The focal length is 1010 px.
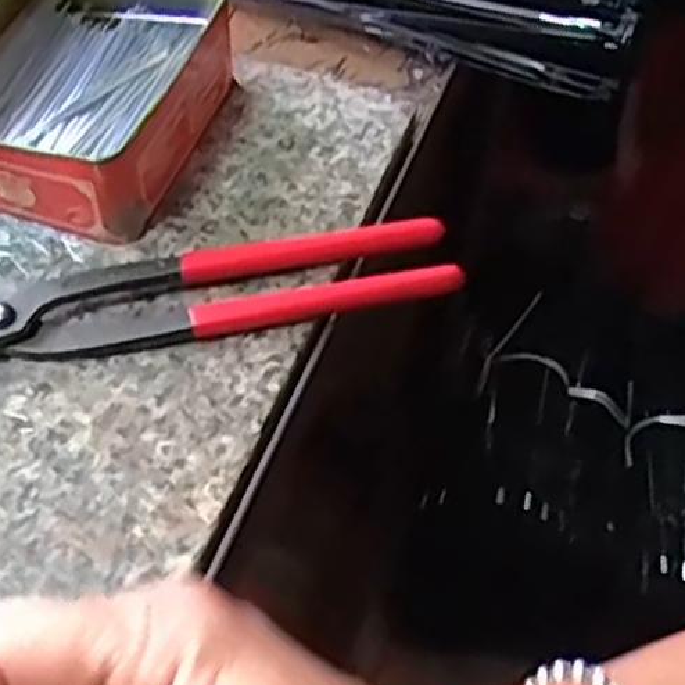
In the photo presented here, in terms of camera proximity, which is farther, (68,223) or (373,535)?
(373,535)

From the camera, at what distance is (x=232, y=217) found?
1.383ft

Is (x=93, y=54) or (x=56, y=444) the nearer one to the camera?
(x=56, y=444)

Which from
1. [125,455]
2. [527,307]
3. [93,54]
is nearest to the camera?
[125,455]

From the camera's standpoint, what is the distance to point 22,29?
448 millimetres

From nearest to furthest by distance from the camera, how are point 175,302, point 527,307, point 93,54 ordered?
point 175,302
point 93,54
point 527,307

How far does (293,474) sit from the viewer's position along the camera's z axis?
1044mm

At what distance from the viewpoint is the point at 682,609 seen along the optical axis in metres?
0.931

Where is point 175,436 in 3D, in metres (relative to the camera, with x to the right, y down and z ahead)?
(-0.059, 0.033, 0.362)

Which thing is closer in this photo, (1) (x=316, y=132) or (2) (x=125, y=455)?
(2) (x=125, y=455)

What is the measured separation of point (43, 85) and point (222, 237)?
10.6 centimetres

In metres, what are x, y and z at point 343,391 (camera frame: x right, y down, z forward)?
(0.001, 0.047, 0.976)

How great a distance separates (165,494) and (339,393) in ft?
2.071

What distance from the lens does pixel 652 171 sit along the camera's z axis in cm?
128.1

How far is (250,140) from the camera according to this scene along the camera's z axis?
44.6 centimetres

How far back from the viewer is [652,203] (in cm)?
131.3

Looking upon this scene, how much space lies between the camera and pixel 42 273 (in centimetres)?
40.4

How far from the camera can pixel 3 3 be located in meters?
0.440

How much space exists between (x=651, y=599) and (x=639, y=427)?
0.178m

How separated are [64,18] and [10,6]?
0.024 metres

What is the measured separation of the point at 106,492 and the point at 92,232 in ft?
0.375

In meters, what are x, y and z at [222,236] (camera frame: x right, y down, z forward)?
(-0.049, -0.044, 0.416)

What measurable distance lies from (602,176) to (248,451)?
101.8cm
